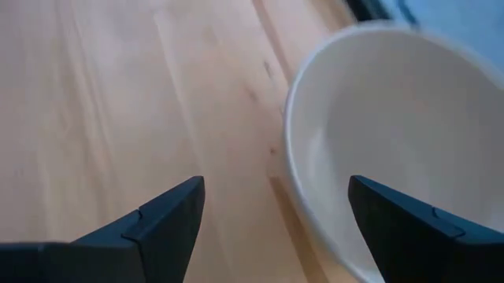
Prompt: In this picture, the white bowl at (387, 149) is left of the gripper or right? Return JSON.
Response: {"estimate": "right"}

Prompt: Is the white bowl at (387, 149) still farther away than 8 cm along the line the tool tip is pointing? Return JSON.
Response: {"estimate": false}

